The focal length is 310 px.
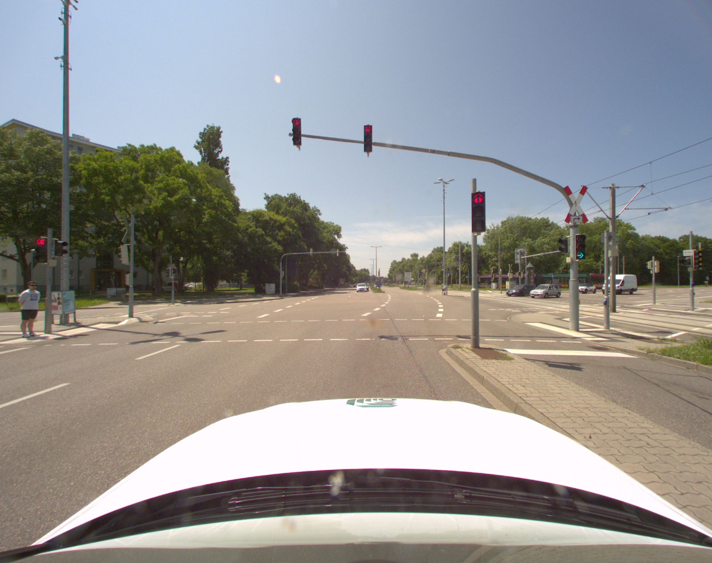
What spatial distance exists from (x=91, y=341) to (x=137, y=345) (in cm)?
213

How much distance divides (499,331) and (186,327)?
35.7 ft

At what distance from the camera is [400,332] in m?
9.15

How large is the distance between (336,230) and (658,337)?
72.1 metres

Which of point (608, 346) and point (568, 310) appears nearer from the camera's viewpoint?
point (608, 346)

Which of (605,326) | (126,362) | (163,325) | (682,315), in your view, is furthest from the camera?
(682,315)

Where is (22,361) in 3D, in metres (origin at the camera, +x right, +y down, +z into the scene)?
(-7.12, 1.68, 6.85)

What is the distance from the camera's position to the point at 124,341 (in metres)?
8.80

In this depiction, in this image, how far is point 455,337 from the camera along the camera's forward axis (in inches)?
327

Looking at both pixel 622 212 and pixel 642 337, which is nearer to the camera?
pixel 642 337

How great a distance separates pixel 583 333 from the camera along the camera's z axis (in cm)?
938

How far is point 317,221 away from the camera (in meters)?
56.3

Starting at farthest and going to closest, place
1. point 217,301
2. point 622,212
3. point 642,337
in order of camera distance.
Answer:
1. point 217,301
2. point 622,212
3. point 642,337

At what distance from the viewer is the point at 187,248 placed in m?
38.6

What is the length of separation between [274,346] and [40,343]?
7.16 m

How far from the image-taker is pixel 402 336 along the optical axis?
28.1ft

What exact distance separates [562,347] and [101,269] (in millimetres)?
63389

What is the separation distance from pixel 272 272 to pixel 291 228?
7.30 m

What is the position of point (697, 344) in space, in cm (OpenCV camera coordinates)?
(788, 143, 681)

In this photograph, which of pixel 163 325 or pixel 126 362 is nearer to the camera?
pixel 126 362

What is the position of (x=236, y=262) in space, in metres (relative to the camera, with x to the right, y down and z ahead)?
(-15.83, -2.45, 41.35)

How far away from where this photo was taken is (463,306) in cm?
1979

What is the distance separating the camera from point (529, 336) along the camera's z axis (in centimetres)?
883
